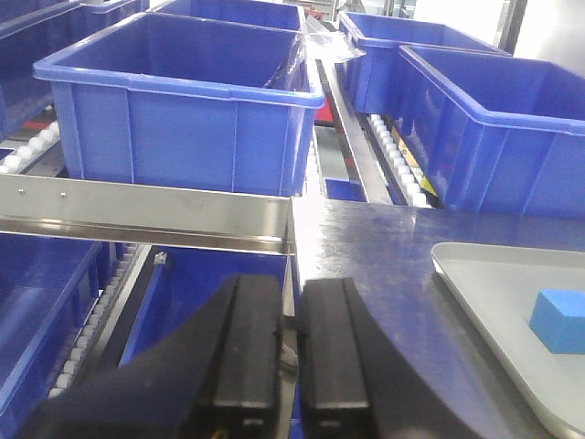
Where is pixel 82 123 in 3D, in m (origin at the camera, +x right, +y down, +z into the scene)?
(-0.256, -0.095, 0.575)

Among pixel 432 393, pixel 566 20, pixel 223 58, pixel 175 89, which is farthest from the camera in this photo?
pixel 566 20

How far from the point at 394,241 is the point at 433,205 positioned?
20.6 cm

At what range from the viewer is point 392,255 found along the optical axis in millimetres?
484

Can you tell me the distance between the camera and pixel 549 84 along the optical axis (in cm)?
91.7

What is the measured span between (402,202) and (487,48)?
1.684ft

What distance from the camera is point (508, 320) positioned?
386 millimetres

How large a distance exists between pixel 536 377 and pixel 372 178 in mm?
408

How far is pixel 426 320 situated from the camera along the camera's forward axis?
0.38 metres

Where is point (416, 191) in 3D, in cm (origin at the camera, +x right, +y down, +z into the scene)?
(21.2, -0.9, 72.5)

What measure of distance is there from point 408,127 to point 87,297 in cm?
89.5

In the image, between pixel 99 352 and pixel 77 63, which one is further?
pixel 99 352

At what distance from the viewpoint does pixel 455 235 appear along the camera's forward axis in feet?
1.80

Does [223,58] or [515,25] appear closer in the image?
[223,58]

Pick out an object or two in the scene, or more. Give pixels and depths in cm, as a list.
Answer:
- shelf (138, 209): 63.2 cm
- bins (182, 120): 57.1 cm

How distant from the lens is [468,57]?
0.93 metres

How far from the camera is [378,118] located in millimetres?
1007

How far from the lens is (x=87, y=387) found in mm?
67
